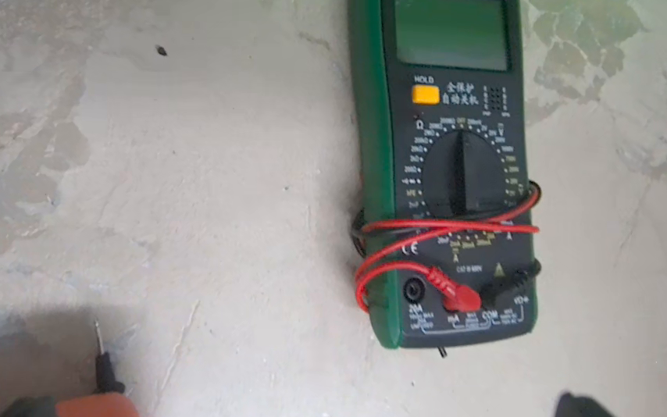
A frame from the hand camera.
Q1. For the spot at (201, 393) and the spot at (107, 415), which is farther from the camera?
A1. the spot at (201, 393)

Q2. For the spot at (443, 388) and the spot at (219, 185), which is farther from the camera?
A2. the spot at (443, 388)

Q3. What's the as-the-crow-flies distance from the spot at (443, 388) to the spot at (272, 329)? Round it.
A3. 4 inches

